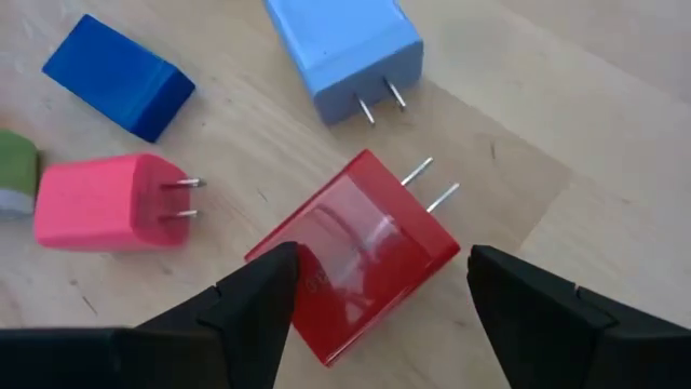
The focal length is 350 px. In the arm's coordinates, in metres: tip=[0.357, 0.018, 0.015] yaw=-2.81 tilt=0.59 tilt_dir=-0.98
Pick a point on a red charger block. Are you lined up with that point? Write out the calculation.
Red charger block: at (373, 239)
Where the gripper would land: (381, 254)
Error right in the picture ~ -0.002 m
Error up in the picture ~ 0.005 m
Picture right, in the arm's axes = (cos(yaw), sin(yaw)) = (cos(-2.81), sin(-2.81)) = (-0.946, -0.326)
Picture up, in the arm's axes = (-sin(yaw), cos(yaw)) = (0.326, -0.946)
Move = error right * picture right + error up * picture up = -0.002 * (-0.946, -0.326) + 0.005 * (0.326, -0.946) = (0.004, -0.004) m
Target = tip + move = (0.357, 0.018) + (0.004, -0.004) = (0.361, 0.014) m
Distance to move = sqrt(0.004**2 + (-0.004)**2) = 0.006 m
Lined up (within 0.02 m)? 0.006 < 0.02, so yes
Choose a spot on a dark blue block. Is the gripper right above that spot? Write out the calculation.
Dark blue block: at (109, 70)
Where the gripper would land: (381, 254)
Error right in the picture ~ -0.109 m
Error up in the picture ~ 0.074 m
Picture right, in the arm's axes = (cos(yaw), sin(yaw)) = (cos(-2.81), sin(-2.81)) = (-0.946, -0.326)
Picture up, in the arm's axes = (-sin(yaw), cos(yaw)) = (0.326, -0.946)
Move = error right * picture right + error up * picture up = -0.109 * (-0.946, -0.326) + 0.074 * (0.326, -0.946) = (0.127, -0.034) m
Target = tip + move = (0.357, 0.018) + (0.127, -0.034) = (0.484, -0.016) m
Distance to move = sqrt(0.127**2 + (-0.034)**2) = 0.131 m
Lined up (within 0.02 m)? 0.131 >= 0.02, so no
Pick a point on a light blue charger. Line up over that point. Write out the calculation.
Light blue charger: at (351, 38)
Where the gripper would land: (381, 254)
Error right in the picture ~ -0.008 m
Error up in the picture ~ 0.072 m
Picture right, in the arm's axes = (cos(yaw), sin(yaw)) = (cos(-2.81), sin(-2.81)) = (-0.946, -0.326)
Picture up, in the arm's axes = (-sin(yaw), cos(yaw)) = (0.326, -0.946)
Move = error right * picture right + error up * picture up = -0.008 * (-0.946, -0.326) + 0.072 * (0.326, -0.946) = (0.031, -0.066) m
Target = tip + move = (0.357, 0.018) + (0.031, -0.066) = (0.388, -0.048) m
Distance to move = sqrt(0.031**2 + (-0.066)**2) = 0.073 m
Lined up already (within 0.02 m)? 0.073 >= 0.02, so no
